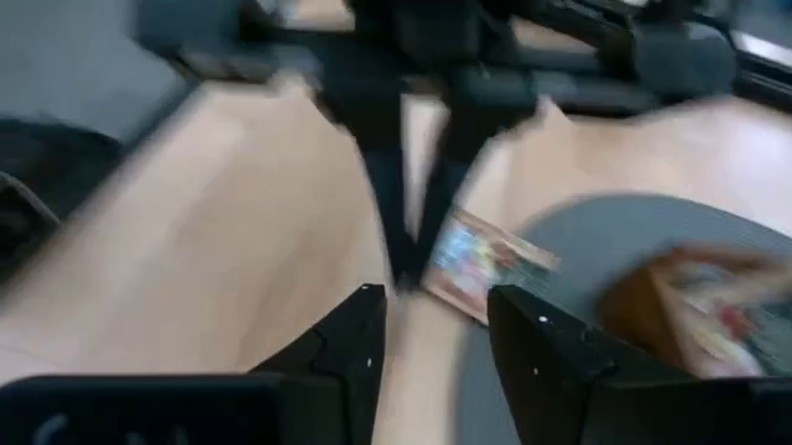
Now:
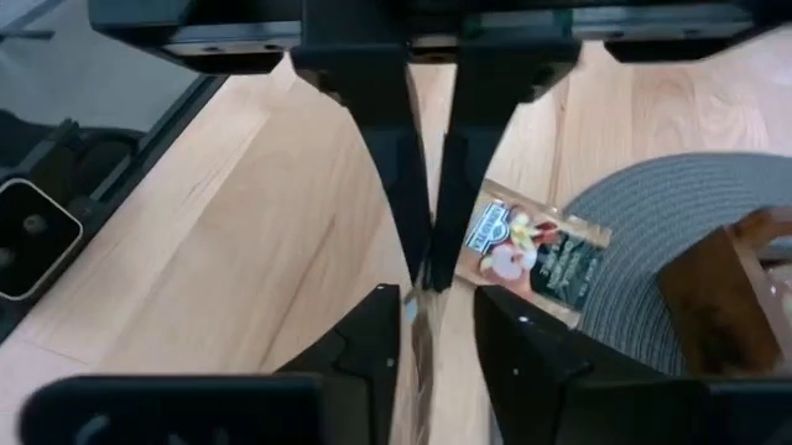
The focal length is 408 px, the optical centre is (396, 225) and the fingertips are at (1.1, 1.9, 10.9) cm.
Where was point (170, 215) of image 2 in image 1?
[144, 220]
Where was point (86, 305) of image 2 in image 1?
[52, 305]
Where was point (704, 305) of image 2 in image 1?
[631, 322]
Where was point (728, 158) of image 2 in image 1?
[648, 199]
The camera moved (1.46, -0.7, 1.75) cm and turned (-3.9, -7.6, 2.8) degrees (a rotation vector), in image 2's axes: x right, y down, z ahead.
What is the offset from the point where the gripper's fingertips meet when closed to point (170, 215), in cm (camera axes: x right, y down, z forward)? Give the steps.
Match in image 1: (144, 220)
Lens distortion: small
With the camera's turn undone = (144, 220) rotated by (3.9, 7.6, -2.8) degrees = (212, 204)
Parallax in x = 212 − 170 = 42 px
Pixels from centre = 212 − 396 = -184 px
Depth = (focal length × move right − pixels from centre × move ahead) / parallax = (408 × 1.46 − (-184) × 1.75) / 42 = (595.68 − (-322)) / 42 = 917.68 / 42 = 21.8 cm
Right of the camera ≈ -12.2 cm
Down from the camera ≈ -0.5 cm
Offset = (right, down, depth) − fingertips = (-12.2, -0.5, 21.8) − (1.1, 1.9, 10.9) = (-13.3, -2.4, 10.9) cm
Between the fingers? no
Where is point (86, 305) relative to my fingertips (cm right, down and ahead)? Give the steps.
Match in image 1: (52, 305)
Lens distortion: small
With the camera's turn undone = (52, 305) rotated by (3.9, 7.6, -2.8) degrees = (142, 284)
Parallax in x = 142 − 86 = 56 px
Pixels from centre = 142 − 396 = -254 px
Depth = (focal length × move right − pixels from centre × move ahead) / parallax = (408 × 1.46 − (-254) × 1.75) / 56 = (595.68 − (-444.5)) / 56 = 1040.18 / 56 = 18.6 cm
Right of the camera ≈ -14.4 cm
Down from the camera ≈ 3.7 cm
Offset = (right, down, depth) − fingertips = (-14.4, 3.7, 18.6) − (1.1, 1.9, 10.9) = (-15.5, 1.8, 7.7) cm
Between the fingers? no
